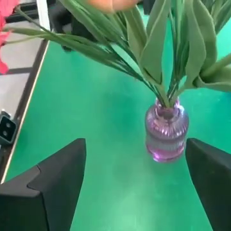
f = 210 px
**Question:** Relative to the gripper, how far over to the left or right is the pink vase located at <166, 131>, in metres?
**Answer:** 0.048 m right

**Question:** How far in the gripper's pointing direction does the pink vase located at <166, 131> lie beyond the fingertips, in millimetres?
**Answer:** 152 mm

